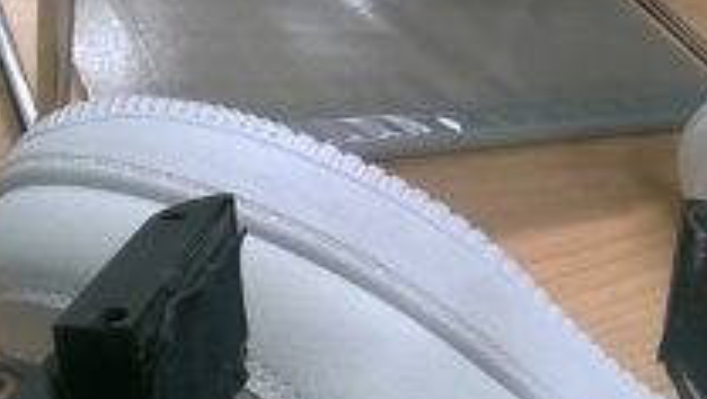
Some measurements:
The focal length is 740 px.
In terms of depth, which comes first from the camera: pixel (502, 197) or pixel (549, 390)?
Answer:
Pixel (549, 390)
Is pixel (99, 299) nearer to the camera than pixel (597, 278), or the other way round?
Answer:
Pixel (99, 299)
Find the depth of pixel (143, 8). Measure in cm. No need to be exact. Write numbers in words.
Answer:
Thirty-seven centimetres
between pixel (197, 356) and pixel (573, 218) which is further from camera
Answer:
Pixel (573, 218)
What's the spatial distance between pixel (573, 218) and pixel (143, 8)? Measure in cm. No need to be exact. Write numbers in words.
Answer:
Twenty-three centimetres
